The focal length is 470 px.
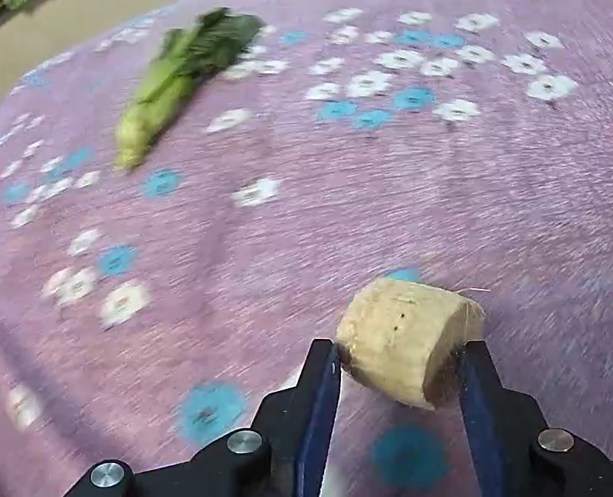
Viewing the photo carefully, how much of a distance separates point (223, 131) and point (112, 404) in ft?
0.549

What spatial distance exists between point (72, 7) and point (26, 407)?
1383 mm

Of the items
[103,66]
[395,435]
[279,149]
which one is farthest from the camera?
[103,66]

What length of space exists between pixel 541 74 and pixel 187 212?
0.657ft

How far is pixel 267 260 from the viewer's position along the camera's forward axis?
0.197 meters

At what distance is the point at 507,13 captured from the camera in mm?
261

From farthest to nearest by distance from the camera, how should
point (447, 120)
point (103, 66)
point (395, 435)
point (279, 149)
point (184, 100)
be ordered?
point (103, 66), point (184, 100), point (279, 149), point (447, 120), point (395, 435)

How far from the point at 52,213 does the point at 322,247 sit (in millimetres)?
217

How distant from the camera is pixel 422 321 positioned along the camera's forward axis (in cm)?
11.7

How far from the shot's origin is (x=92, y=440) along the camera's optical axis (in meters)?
0.167

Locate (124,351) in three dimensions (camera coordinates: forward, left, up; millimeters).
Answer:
(193, 82, -45)

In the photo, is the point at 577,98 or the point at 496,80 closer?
the point at 577,98

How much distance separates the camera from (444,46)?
0.842 ft

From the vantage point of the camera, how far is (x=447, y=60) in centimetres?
24.5

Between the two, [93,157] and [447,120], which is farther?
[93,157]

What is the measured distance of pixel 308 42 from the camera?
12.36 inches

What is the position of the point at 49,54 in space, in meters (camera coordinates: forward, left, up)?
(1.273, 0.874, 0.608)

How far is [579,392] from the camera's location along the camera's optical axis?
4.71 inches

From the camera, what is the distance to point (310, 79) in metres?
0.278

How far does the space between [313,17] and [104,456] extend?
331 millimetres

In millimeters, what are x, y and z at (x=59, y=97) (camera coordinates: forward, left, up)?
(456, 286, 162)

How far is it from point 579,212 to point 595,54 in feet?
0.405

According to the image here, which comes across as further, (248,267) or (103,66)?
(103,66)
